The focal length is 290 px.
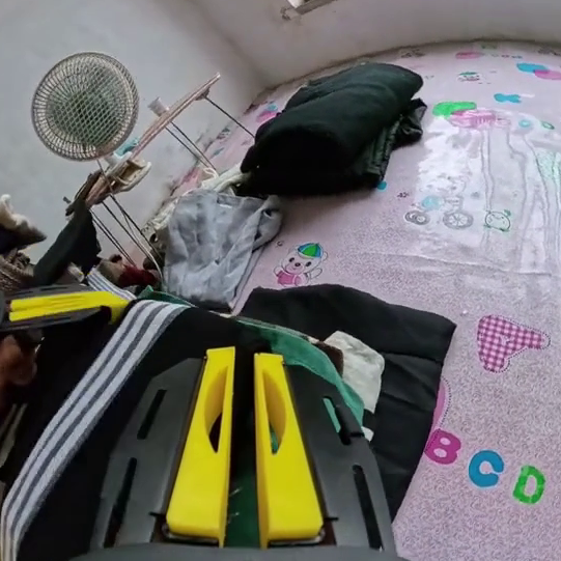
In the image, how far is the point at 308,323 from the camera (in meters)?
0.486

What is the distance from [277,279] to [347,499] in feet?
2.123

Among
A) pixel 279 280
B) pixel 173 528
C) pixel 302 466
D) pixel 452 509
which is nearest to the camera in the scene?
pixel 173 528

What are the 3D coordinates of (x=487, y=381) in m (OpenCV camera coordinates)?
(0.295, 0.120, 0.335)

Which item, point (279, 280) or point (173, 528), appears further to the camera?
point (279, 280)

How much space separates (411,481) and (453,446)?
0.073 metres

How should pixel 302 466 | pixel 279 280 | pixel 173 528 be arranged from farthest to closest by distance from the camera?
pixel 279 280, pixel 302 466, pixel 173 528

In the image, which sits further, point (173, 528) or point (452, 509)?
point (452, 509)

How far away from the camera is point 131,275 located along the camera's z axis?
3.245 feet

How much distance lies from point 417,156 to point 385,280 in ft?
1.536

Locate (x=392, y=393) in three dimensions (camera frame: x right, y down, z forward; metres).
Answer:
(0.155, 0.143, 0.356)

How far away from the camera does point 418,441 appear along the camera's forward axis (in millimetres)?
311

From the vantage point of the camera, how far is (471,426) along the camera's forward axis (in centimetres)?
30.7

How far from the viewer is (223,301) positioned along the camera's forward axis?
2.297 ft

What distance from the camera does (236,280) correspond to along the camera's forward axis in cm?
72.1

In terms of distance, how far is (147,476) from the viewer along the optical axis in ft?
0.178

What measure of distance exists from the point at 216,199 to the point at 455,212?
693 mm

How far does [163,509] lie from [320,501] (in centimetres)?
3.8

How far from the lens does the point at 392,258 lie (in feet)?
1.876

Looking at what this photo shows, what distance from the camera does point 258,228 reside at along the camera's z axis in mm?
805

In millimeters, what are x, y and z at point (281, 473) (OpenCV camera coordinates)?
(2, 48, 62)

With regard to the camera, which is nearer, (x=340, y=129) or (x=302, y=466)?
(x=302, y=466)

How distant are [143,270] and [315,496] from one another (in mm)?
1055
